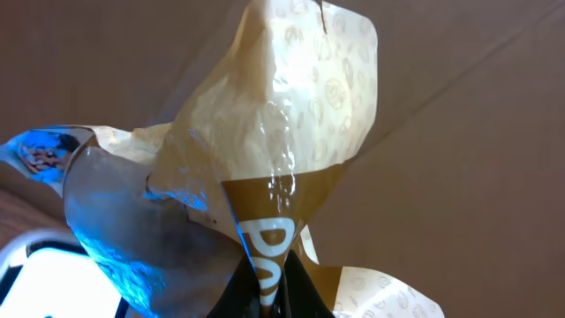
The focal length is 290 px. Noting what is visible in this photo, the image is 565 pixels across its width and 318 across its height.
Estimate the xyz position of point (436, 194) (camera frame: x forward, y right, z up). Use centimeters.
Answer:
(23.6, 13.0, -3.1)

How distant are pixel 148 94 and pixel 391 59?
7.16 inches

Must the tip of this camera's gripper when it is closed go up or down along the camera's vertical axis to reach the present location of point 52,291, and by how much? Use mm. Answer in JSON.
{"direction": "down", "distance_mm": 54}

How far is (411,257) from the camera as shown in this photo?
26.8cm

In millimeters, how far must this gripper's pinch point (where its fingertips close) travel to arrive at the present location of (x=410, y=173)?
173

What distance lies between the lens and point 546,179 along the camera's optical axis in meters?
0.218

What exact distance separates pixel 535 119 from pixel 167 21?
0.269m

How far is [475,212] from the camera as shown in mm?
238

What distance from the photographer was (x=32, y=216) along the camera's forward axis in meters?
0.270

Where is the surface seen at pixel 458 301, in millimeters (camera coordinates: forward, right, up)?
(286, 180, -145)

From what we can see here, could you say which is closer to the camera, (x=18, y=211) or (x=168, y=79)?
(x=168, y=79)

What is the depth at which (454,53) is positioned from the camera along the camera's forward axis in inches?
7.53

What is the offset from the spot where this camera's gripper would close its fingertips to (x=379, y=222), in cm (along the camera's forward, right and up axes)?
(16.0, 8.9, -2.3)

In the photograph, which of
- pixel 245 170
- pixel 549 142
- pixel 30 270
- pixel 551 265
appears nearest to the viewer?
pixel 245 170

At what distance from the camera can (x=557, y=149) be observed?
0.208 metres

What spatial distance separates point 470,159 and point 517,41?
85 millimetres

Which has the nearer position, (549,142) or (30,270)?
(30,270)

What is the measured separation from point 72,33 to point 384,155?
0.251m

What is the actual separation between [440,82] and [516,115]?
6.1cm

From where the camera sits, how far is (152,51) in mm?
207

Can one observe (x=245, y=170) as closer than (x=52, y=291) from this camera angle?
Yes

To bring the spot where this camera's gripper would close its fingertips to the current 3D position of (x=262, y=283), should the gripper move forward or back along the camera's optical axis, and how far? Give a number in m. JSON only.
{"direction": "back", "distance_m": 0.028}

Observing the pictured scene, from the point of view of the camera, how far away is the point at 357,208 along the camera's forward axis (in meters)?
0.252

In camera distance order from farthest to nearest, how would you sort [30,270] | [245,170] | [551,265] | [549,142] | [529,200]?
[551,265] → [529,200] → [549,142] → [30,270] → [245,170]

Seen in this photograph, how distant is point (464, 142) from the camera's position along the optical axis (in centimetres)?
21.5

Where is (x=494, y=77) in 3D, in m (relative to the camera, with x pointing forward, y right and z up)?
(0.194, 0.147, 0.055)
